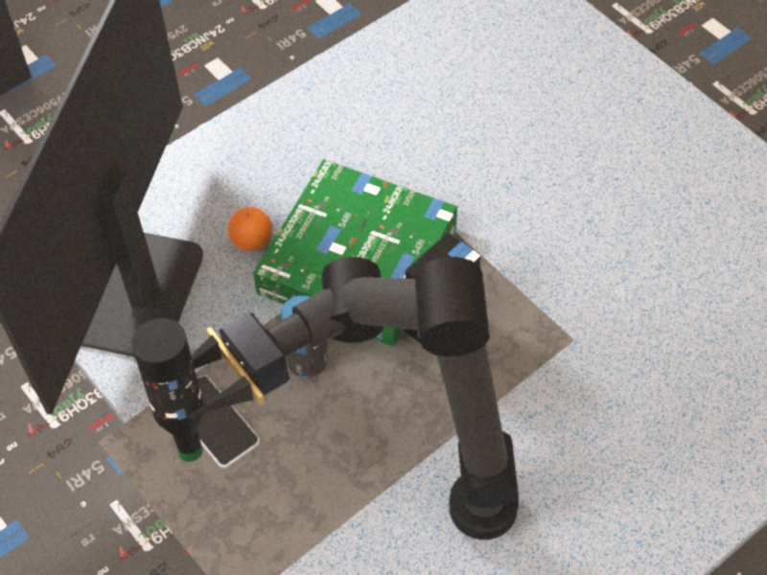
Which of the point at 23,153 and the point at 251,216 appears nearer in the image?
the point at 251,216

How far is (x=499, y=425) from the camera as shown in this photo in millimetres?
1593

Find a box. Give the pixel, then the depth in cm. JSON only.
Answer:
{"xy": [350, 228], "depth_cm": 202.2}

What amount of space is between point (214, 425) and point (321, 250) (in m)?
0.32

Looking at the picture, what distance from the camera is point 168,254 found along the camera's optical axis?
206.3 cm

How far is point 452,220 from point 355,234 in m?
0.15

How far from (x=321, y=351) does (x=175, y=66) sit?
60.47 inches

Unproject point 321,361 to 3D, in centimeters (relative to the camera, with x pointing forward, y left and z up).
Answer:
(192.3, 9.1, -11.0)

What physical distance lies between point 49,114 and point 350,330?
1.81 metres

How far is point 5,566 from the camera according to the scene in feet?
8.28

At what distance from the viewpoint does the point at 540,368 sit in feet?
6.40

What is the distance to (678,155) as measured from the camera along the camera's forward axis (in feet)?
7.12

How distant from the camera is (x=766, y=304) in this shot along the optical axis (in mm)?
2007

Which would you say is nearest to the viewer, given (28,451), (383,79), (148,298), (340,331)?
(340,331)

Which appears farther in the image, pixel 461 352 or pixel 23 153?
pixel 23 153

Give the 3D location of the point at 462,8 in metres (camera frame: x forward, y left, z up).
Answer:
(2.362, -0.143, 0.507)

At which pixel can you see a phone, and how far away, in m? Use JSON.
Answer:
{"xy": [223, 429], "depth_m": 1.894}

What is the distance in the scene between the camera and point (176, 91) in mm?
2038

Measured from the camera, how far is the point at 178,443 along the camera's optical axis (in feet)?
5.13
